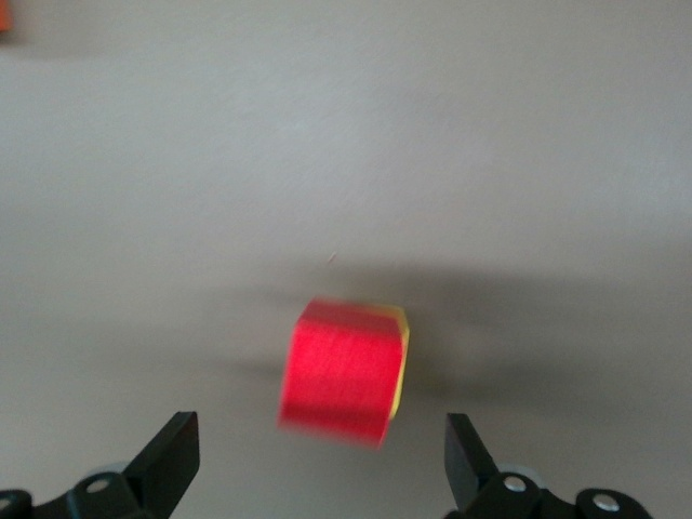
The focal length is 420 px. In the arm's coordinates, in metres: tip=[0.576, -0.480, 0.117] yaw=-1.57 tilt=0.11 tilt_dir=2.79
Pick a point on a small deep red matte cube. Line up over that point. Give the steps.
Small deep red matte cube: at (347, 356)
Where the gripper would land: (328, 389)
Error right in the image ≈ 0.009 m
Error up in the image ≈ 0.015 m
Image right, in the arm's axes = (cos(yaw), sin(yaw)) = (cos(-1.57), sin(-1.57)) = (0.001, -1.000)
Image up, in the arm's axes = (-sin(yaw), cos(yaw)) = (1.000, 0.001)
Move = error right * image right + error up * image up = 0.009 * (0.001, -1.000) + 0.015 * (1.000, 0.001) = (0.015, -0.009) m
Target = tip + move = (0.576, -0.480) + (0.015, -0.009) = (0.591, -0.489) m
Length of the move = sqrt(0.015^2 + (-0.009)^2) = 0.017 m
Lined up already (within 0.02 m)? 0.017 < 0.02, so yes
